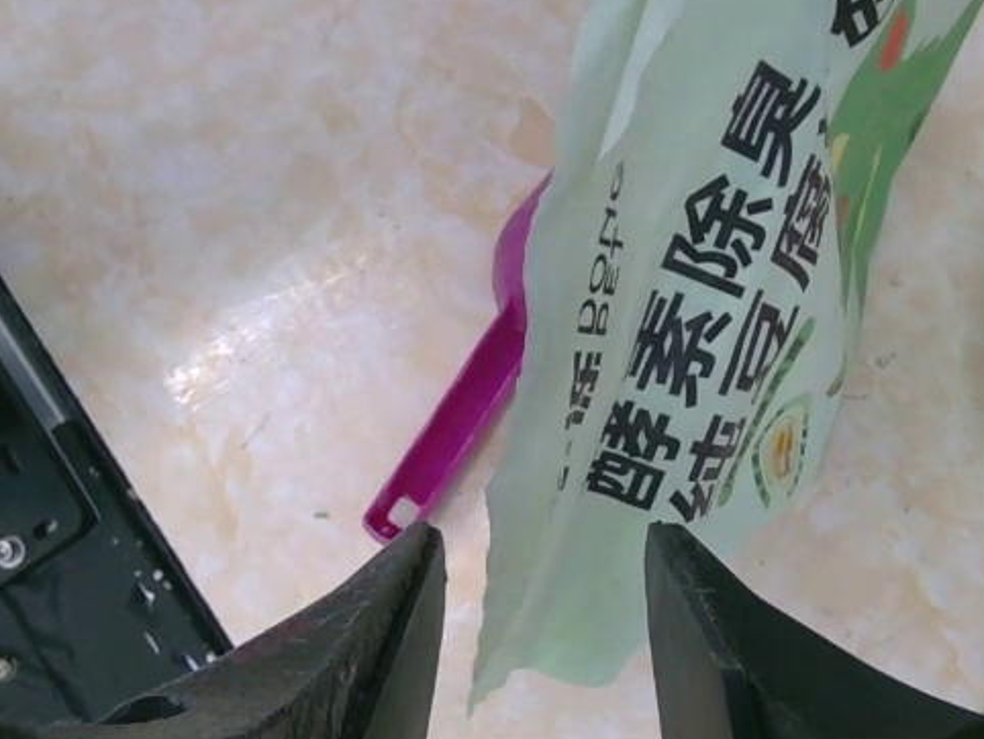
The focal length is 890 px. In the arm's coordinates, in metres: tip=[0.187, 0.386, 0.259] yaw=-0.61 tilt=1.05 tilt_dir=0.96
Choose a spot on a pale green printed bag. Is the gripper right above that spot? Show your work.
Pale green printed bag: at (772, 33)
Spot straight below the gripper: (549, 547)
Gap right in the image ≈ 0.041 m
Gap up in the image ≈ 0.096 m
Image right, in the arm's axes = (cos(yaw), sin(yaw)) = (cos(-0.61), sin(-0.61)) = (0.820, -0.573)
Image up, in the arm's axes = (-sin(yaw), cos(yaw)) = (0.573, 0.820)
Move = gap right * image right + gap up * image up = 0.041 * (0.820, -0.573) + 0.096 * (0.573, 0.820) = (0.089, 0.055) m
Goal = tip + move = (0.187, 0.386) + (0.089, 0.055) = (0.276, 0.441) m
Length of the move = sqrt(0.089^2 + 0.055^2) = 0.105 m
Lined up (within 0.02 m)? 0.105 >= 0.02, so no
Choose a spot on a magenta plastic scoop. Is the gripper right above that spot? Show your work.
Magenta plastic scoop: at (484, 384)
Spot straight below the gripper: (549, 547)
Gap right in the image ≈ -0.030 m
Gap up in the image ≈ 0.076 m
Image right, in the arm's axes = (cos(yaw), sin(yaw)) = (cos(-0.61), sin(-0.61)) = (0.820, -0.573)
Image up, in the arm's axes = (-sin(yaw), cos(yaw)) = (0.573, 0.820)
Move = gap right * image right + gap up * image up = -0.030 * (0.820, -0.573) + 0.076 * (0.573, 0.820) = (0.019, 0.080) m
Goal = tip + move = (0.187, 0.386) + (0.019, 0.080) = (0.206, 0.466) m
Length of the move = sqrt(0.019^2 + 0.080^2) = 0.082 m
Lined up (within 0.02 m)? 0.082 >= 0.02, so no
